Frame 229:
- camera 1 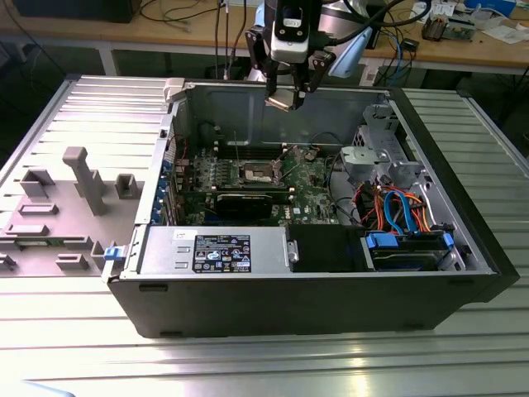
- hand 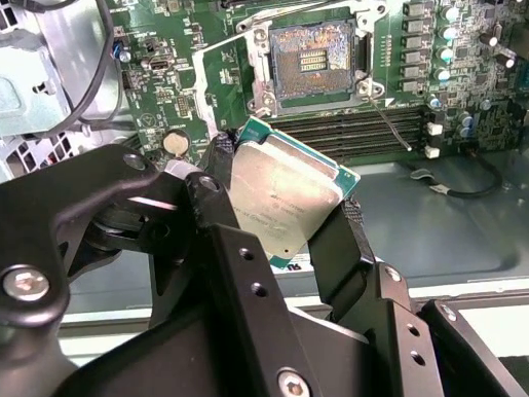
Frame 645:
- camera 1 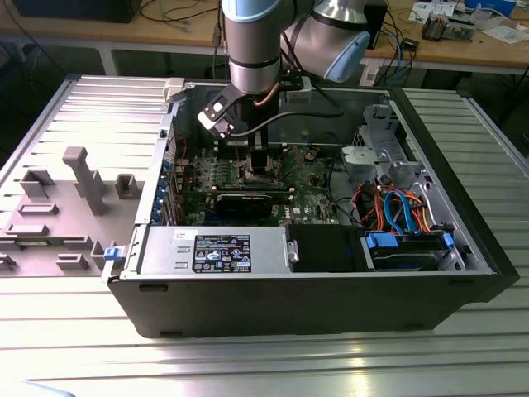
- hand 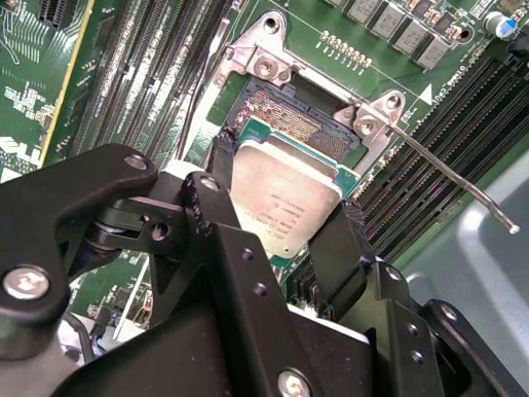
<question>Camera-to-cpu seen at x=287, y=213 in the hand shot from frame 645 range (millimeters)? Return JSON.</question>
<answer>{"result_mm": 152}</answer>
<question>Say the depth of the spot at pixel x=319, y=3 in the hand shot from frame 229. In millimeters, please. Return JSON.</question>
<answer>{"result_mm": 275}</answer>
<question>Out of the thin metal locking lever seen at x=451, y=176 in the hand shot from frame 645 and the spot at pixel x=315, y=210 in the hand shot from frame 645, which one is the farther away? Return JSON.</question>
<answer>{"result": "spot at pixel x=315, y=210 in the hand shot from frame 645"}</answer>
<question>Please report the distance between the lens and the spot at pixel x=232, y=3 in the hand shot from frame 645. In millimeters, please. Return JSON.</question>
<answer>{"result_mm": 142}</answer>
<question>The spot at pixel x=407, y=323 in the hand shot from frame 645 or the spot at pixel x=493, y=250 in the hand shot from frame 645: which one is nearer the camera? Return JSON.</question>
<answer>{"result": "spot at pixel x=407, y=323 in the hand shot from frame 645"}</answer>
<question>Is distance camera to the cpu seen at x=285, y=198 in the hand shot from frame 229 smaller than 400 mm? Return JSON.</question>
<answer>{"result": true}</answer>
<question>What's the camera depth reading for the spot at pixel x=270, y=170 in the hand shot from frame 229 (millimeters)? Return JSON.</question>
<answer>{"result_mm": 143}</answer>
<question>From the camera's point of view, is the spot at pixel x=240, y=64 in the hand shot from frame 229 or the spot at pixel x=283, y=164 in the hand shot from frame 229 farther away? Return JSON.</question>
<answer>{"result": "spot at pixel x=240, y=64 in the hand shot from frame 229"}</answer>
